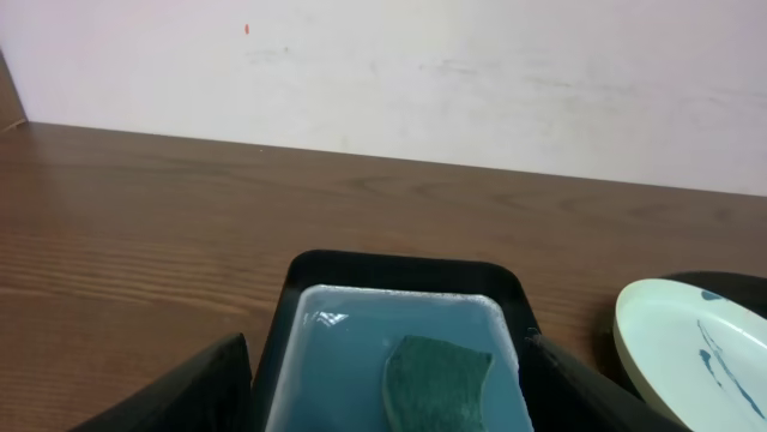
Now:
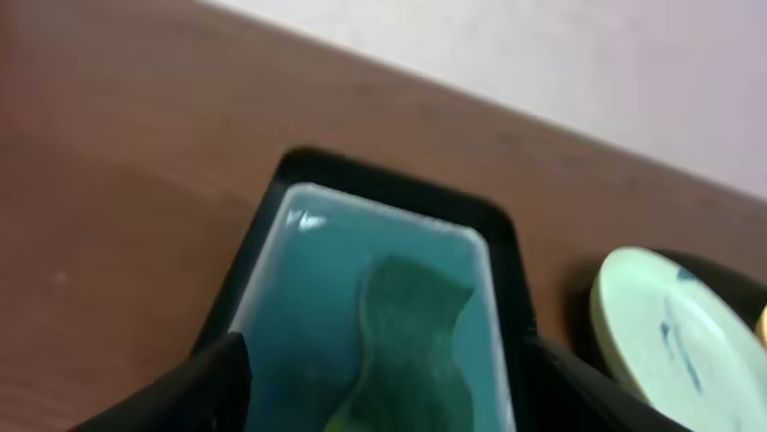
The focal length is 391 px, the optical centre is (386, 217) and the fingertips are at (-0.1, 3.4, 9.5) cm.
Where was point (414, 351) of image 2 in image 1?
[441, 430]
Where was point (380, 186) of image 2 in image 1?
[385, 273]
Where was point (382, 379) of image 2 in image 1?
out of view
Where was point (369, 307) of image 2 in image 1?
[392, 395]
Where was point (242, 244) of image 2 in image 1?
[264, 357]
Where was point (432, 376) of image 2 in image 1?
out of view
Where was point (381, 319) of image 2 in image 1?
[406, 405]
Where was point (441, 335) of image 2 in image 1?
[467, 408]
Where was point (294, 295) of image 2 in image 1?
[319, 398]
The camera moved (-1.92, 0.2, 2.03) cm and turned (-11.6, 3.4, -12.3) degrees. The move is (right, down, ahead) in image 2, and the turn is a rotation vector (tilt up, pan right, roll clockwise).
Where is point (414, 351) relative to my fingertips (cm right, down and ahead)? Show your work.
Match in image 1: (441, 430)
Lens distortion: small
Corrected for the turn = (441, 430) rotated by (11.6, -3.4, 12.3) degrees = (380, 340)
Parallax in x = 380 − 414 = -34 px
Pixels from centre = 380 − 386 = -6 px
Depth = (focal length × move right − pixels from centre × move ahead) / parallax = (391 × (-1.92) − (-6) × 2.03) / (-34) = (-750.72 − (-12.18)) / (-34) = -738.54 / (-34) = 21.7 cm
Right of the camera = (x − centre x) × depth / focal length = (414 − 386) × 21.7 / 391 = 1.6 cm
Down from the camera = (y − centre y) × depth / focal length = (351 − 217) × 21.7 / 391 = 7.4 cm
Offset = (right, down, depth) − fingertips = (1.6, 7.4, 21.7) − (-0.1, 3.4, 9.5) = (1.7, 4.0, 12.2) cm
Is that point where the fingertips would close? no
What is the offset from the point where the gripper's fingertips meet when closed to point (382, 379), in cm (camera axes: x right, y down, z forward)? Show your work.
Match in image 1: out of view, so can't triangulate
Estimated depth ≈ 20.5 cm
Right of the camera = (x − centre x) × depth / focal length = (382 − 386) × 20.5 / 391 = -0.2 cm
Down from the camera = (y − centre y) × depth / focal length = (379 − 217) × 20.5 / 391 = 8.5 cm
Offset = (right, down, depth) − fingertips = (-0.2, 8.5, 20.5) − (-0.1, 3.4, 9.5) = (-0.1, 5.1, 11.0) cm
Is that point where the fingertips would close? no
